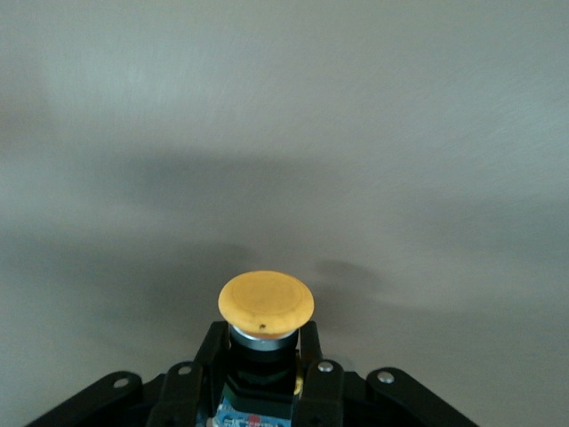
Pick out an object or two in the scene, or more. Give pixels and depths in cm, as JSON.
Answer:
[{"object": "button", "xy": [267, 302], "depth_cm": 14.0}]

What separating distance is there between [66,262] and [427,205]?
248 mm

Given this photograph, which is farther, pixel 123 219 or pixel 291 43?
pixel 123 219

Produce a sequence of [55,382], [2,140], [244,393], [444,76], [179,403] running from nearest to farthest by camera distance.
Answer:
[179,403] < [244,393] < [444,76] < [2,140] < [55,382]

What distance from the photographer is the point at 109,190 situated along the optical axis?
0.230m

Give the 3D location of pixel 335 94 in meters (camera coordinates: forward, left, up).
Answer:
(0.192, -0.027, 0.067)

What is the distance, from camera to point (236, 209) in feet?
0.704

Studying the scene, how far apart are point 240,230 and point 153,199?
62mm

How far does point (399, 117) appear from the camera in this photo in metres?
0.187

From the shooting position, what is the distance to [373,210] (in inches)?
7.77

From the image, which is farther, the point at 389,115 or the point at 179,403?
the point at 389,115

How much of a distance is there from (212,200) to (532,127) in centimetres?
18.1

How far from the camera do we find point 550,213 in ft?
0.587

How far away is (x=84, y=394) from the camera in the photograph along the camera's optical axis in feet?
0.339

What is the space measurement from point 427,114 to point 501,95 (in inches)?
1.46

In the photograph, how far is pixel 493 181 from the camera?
0.598ft

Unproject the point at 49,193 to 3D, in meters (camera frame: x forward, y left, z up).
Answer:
(0.241, 0.168, 0.015)

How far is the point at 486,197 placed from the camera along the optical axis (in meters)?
0.184
